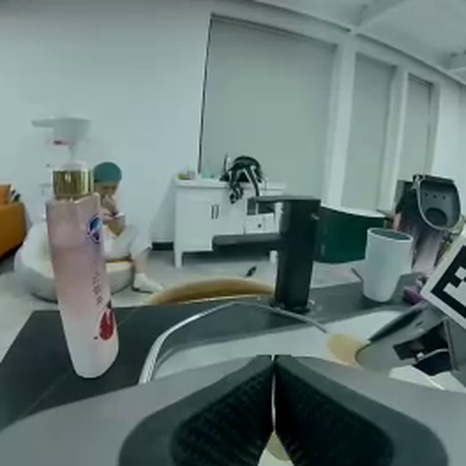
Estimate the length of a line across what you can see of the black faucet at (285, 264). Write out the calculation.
Real size ≈ 17.3 cm
Edge pixels: (285, 196), (285, 308)
Apparent size = 308 − 196 = 112 px
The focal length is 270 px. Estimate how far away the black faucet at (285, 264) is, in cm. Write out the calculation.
Distance = focal length × real size ÷ apparent size = 270 × 17.3 ÷ 112 = 41.7 cm
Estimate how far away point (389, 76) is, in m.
3.308
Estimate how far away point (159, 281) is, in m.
2.074
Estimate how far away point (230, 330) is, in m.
0.362
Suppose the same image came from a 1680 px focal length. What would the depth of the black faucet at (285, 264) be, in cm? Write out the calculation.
Distance = focal length × real size ÷ apparent size = 1680 × 17.3 ÷ 112 = 259.5 cm
